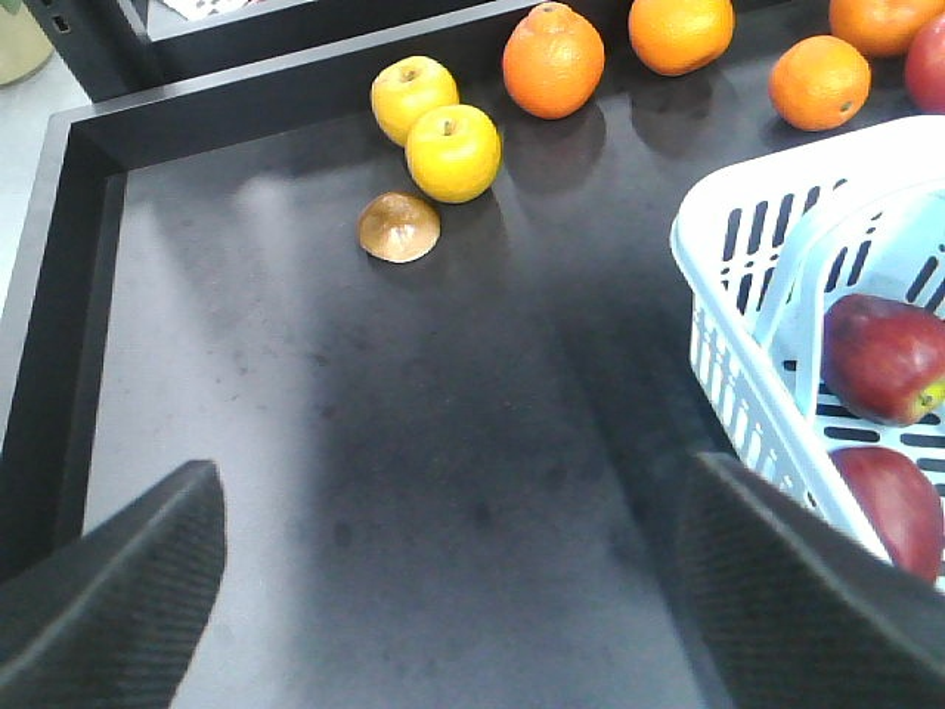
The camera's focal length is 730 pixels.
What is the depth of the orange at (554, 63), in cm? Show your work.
Real span ~ 8.8 cm
Edge pixels: (511, 34), (592, 90)
Span in pixels = sqrt((592 - 511)**2 + (90 - 34)**2) = 98 px
Depth = focal length * real span / span in pixels = 730 * 8.8 / 98 = 65.6 cm
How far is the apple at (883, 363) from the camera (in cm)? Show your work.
Real span ~ 7.6 cm
Edge pixels: (881, 422), (887, 298)
Span in pixels = sqrt((887 - 881)**2 + (422 - 298)**2) = 124 px
Depth = focal length * real span / span in pixels = 730 * 7.6 / 124 = 44.7 cm
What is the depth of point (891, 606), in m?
0.08
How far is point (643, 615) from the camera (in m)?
0.43
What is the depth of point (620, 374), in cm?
52.3
